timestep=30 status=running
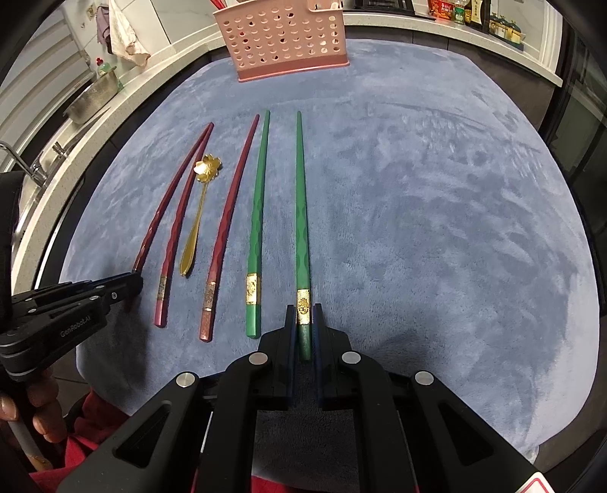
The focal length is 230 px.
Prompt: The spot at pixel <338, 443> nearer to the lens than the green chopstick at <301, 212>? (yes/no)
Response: yes

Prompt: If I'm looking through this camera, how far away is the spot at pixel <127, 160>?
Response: ~28.2 cm

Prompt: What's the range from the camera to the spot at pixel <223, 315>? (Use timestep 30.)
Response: ~14.3 cm

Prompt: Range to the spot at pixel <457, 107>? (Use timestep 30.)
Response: ~20.0 cm

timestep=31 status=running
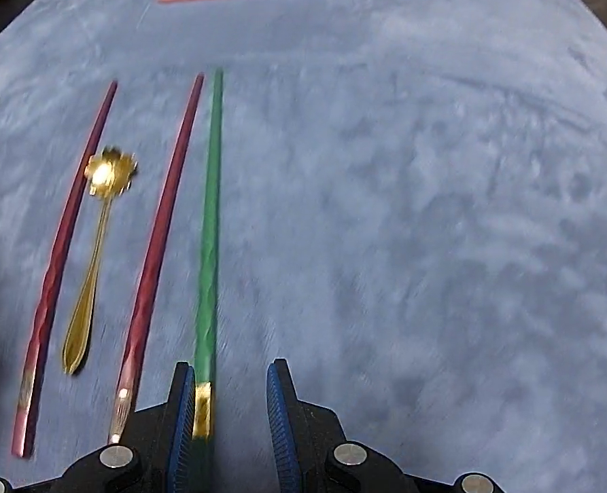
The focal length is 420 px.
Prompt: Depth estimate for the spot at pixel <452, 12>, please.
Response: ~30.8 cm

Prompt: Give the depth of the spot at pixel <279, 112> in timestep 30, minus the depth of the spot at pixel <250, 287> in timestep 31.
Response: 6.0 cm

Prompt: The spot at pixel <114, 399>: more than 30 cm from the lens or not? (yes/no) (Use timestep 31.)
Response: no

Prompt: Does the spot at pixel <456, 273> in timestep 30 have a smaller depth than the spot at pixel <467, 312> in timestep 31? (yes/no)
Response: yes

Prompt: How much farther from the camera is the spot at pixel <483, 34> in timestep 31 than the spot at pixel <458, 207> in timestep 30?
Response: 14.4 cm

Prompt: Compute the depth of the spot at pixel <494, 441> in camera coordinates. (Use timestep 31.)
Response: ~13.5 cm

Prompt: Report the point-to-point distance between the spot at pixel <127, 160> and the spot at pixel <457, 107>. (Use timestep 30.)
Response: ~48.8 cm

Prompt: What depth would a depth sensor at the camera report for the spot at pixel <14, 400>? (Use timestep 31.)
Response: ~14.3 cm

